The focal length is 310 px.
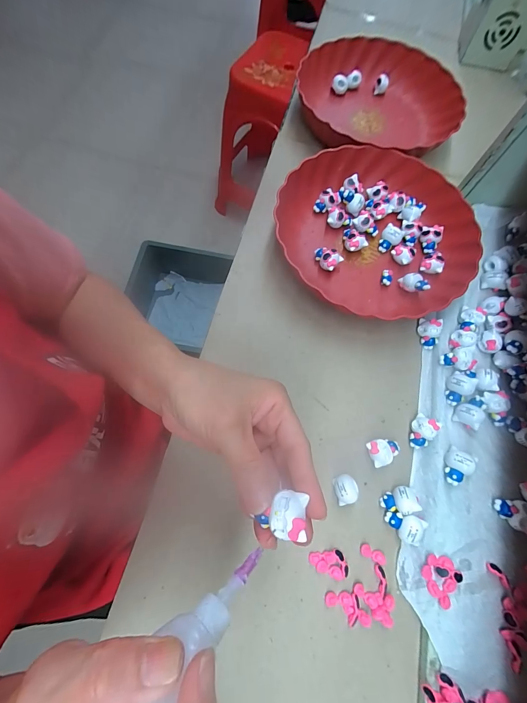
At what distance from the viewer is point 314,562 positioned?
28.5cm

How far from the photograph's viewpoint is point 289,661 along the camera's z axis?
262mm

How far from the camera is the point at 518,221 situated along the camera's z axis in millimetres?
396

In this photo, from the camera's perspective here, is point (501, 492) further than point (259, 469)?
Yes

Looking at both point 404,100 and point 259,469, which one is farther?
point 404,100

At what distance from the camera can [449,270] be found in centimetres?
38.2

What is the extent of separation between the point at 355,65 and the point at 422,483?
63.7 centimetres

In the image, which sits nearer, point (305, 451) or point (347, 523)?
point (305, 451)

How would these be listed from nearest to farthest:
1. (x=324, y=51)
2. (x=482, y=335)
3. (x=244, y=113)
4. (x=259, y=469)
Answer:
(x=259, y=469)
(x=482, y=335)
(x=324, y=51)
(x=244, y=113)

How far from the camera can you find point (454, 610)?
26.6 cm

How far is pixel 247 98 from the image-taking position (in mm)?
918

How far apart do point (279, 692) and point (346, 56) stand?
0.798m

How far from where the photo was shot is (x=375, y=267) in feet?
1.309

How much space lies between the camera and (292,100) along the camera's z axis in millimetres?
485

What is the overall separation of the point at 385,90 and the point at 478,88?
167 mm

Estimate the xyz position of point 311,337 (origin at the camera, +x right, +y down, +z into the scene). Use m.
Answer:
(0.057, -0.017, 0.360)

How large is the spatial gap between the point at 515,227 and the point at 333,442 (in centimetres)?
36.6

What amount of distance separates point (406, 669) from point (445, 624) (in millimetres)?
53

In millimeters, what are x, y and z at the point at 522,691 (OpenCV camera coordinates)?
(210, 276, 248)

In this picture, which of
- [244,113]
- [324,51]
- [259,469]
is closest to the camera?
[259,469]

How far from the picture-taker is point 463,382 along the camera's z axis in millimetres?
321

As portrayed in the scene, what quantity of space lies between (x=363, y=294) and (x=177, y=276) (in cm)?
91.7

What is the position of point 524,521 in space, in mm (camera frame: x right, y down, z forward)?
(237, 155, 278)
